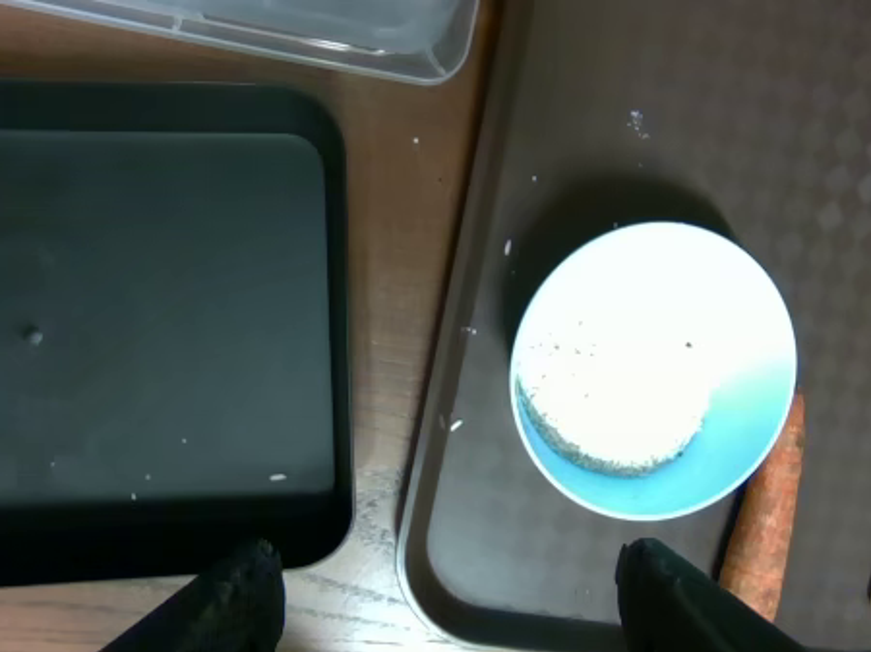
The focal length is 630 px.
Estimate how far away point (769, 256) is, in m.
0.298
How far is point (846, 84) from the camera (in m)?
0.293
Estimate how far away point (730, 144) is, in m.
0.289
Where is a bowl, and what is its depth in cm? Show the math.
Position in the image: (659, 287)
Edges: (653, 223), (653, 519)
Apparent size = 519 - 223 = 296 px
True size: about 12.0 cm
Distance from the camera = focal length * true size / apparent size = 630 * 12.0 / 296 = 25.5 cm
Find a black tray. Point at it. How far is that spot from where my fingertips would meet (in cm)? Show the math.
Where the fingertips would meet: at (439, 572), depth: about 9.5 cm
Black tray: at (86, 414), depth: about 26.9 cm
Ahead = object depth - fingertip depth = 26.9 - 9.5 = 17.4 cm
Right of the fingertips: about -15.4 cm
Down from the fingertips: about -0.6 cm
Total distance = sqrt(ahead^2 + right^2 + down^2) = sqrt(17.4^2 + (-15.4)^2 + (-0.6)^2) = 23.2 cm
